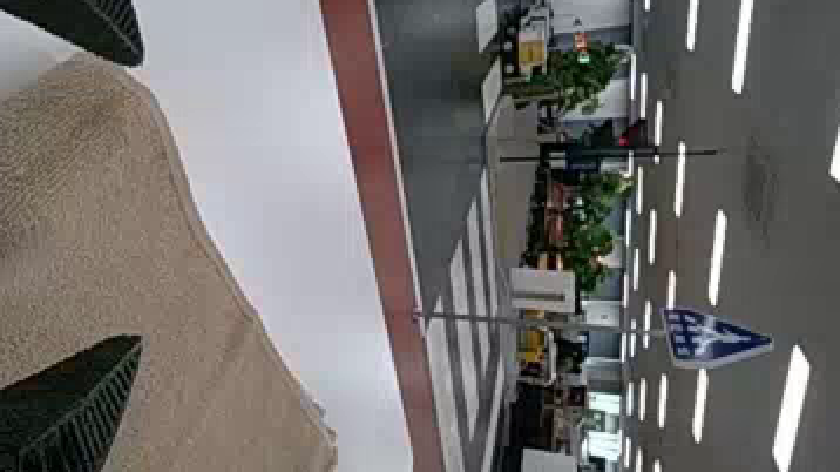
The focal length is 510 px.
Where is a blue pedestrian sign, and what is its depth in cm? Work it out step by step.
Pixel: (712, 344)
Opposite edges: (669, 338), (770, 338)
Size in the image = 770 - 669 = 101 px
Real size ≈ 53.2 cm
Depth = focal length * real size / size in the image = 510 * 53.2 / 101 = 268.6 cm
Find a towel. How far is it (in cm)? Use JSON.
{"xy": [71, 259], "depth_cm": 23.3}
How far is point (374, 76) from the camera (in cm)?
296.2
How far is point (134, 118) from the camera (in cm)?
25.5
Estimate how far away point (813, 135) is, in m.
3.836
